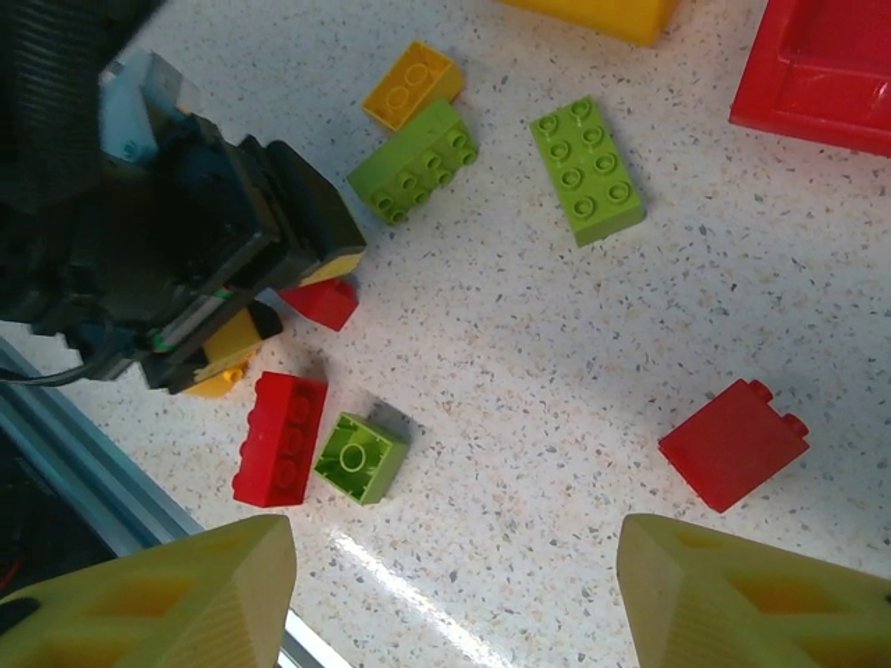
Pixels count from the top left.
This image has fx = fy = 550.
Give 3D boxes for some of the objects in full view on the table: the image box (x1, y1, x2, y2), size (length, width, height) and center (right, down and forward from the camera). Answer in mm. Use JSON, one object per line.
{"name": "green toy brick", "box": [532, 97, 646, 246], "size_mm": [65, 31, 23], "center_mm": [67, -75, 256]}
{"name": "green toy brick", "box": [315, 413, 408, 505], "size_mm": [37, 32, 24], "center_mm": [-38, 60, 261]}

